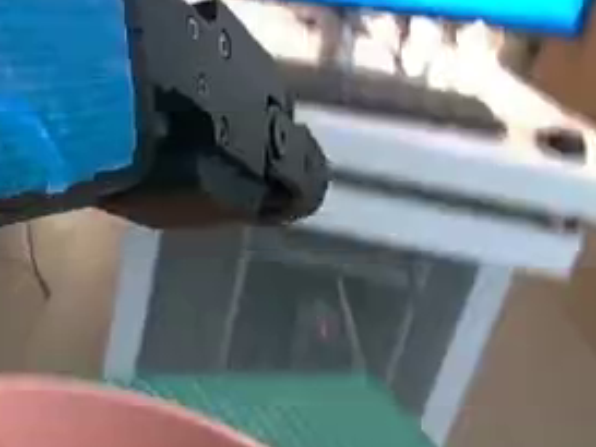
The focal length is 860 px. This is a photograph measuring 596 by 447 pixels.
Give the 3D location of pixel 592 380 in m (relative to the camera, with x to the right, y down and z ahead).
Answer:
(0.721, 0.397, 2.254)

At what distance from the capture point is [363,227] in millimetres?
1077

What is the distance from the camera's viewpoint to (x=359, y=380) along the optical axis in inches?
21.70

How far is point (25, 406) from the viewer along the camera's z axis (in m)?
0.28

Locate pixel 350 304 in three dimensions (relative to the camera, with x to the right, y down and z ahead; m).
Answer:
(0.067, 0.109, 1.169)

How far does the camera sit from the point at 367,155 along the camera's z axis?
3.398 ft

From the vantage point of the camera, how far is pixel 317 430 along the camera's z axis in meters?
0.48

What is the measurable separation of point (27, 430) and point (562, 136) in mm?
1012

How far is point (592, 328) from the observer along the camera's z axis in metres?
2.59

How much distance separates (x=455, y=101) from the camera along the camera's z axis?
47.43 inches

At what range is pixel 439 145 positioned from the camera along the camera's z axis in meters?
1.04

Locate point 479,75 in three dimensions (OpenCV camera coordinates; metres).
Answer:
(0.295, -0.244, 1.555)

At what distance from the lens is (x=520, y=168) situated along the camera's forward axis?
3.482ft
